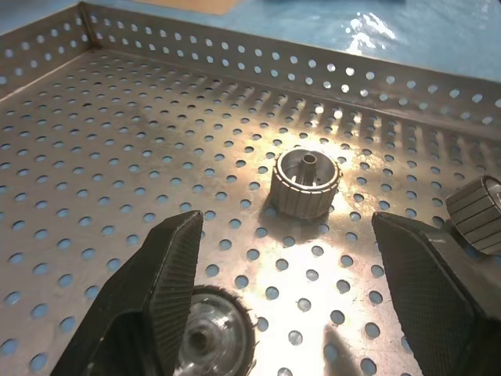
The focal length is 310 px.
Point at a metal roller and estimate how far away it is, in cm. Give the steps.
Location: (307, 175)
Edges: (294, 215), (313, 150)
Size in the image = sqrt((313 - 294)**2 + (215 - 150)**2) = 68 px
True size ~ 3.8 cm
Distance from the camera = focal length * true size / size in the image = 310 * 3.8 / 68 = 17.3 cm
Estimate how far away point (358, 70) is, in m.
0.241
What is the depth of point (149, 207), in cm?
17.0
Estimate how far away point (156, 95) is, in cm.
24.9
